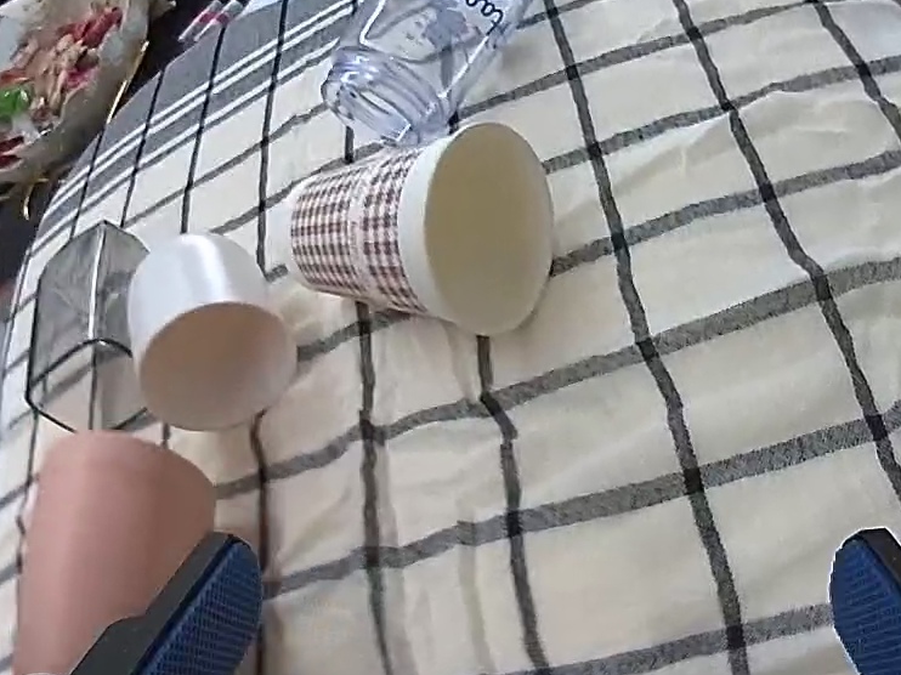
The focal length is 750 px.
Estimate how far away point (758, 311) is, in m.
0.241
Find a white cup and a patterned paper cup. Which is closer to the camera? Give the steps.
White cup: pixel (214, 349), depth ≈ 26.9 cm
Patterned paper cup: pixel (443, 228), depth ≈ 23.2 cm
Depths: 23.2 < 26.9
Answer: patterned paper cup
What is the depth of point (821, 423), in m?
0.216
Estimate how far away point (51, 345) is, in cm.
29.6
